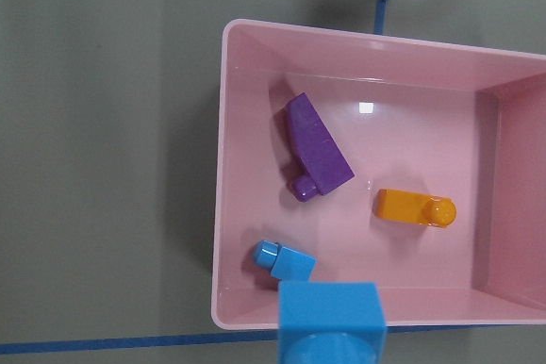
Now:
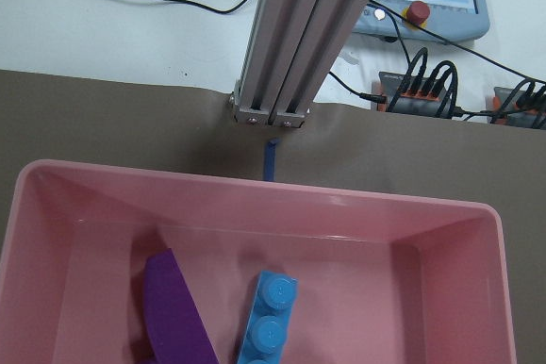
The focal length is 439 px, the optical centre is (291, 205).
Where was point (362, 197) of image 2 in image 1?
[473, 52]
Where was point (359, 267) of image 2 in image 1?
[448, 111]
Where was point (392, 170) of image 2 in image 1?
[483, 25]
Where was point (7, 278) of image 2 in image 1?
[225, 110]
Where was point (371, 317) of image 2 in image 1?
[454, 151]
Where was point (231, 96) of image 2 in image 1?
out of view
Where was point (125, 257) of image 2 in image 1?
[270, 99]
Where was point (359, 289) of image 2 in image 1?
[447, 128]
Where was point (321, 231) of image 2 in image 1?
[422, 80]
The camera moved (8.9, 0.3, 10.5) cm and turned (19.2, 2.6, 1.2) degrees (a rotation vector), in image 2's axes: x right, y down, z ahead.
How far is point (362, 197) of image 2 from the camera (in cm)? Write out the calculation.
Match in image 1: (473, 52)
Lens distortion: small
Without the rotation = (473, 52) rotated by (-19.2, -2.6, -1.2) degrees = (439, 203)
Disparity in x = 439 − 362 = 77 px
Pixels from centre = 439 − 291 = 148 px
Depth = (focal length × move right − pixels from centre × move ahead) ÷ disparity = (439 × 8.9 − 148 × 10.5) ÷ 77 = (3907.1 − 1554) ÷ 77 = 2353.1 ÷ 77 = 30.6 cm
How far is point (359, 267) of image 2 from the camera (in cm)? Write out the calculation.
Match in image 1: (448, 111)
Lens distortion: small
Without the rotation = (448, 111) rotated by (-19.2, -2.6, -1.2) degrees = (423, 257)
Disparity in x = 423 − 359 = 64 px
Pixels from centre = 423 − 291 = 132 px
Depth = (focal length × move right − pixels from centre × move ahead) ÷ disparity = (439 × 8.9 − 132 × 10.5) ÷ 64 = (3907.1 − 1386) ÷ 64 = 2521.1 ÷ 64 = 39.4 cm
